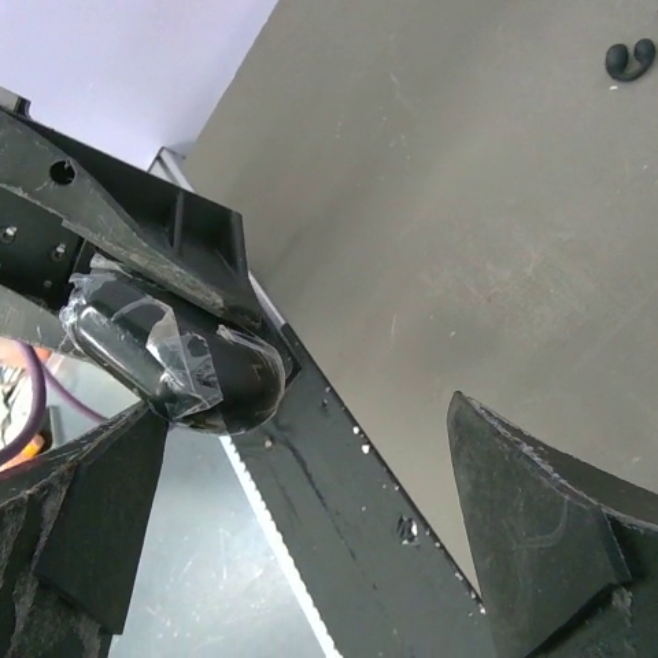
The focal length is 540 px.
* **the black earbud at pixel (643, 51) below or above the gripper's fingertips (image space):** above
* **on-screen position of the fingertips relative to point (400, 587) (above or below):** above
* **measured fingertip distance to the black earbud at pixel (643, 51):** 32 centimetres
